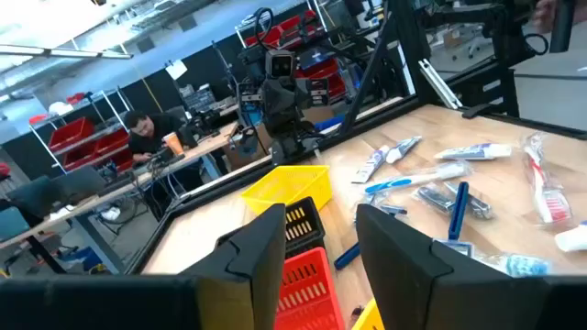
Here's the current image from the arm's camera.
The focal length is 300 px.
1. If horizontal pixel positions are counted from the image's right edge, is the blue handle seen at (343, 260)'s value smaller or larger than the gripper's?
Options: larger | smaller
smaller
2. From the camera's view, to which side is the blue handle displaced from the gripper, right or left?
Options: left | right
right
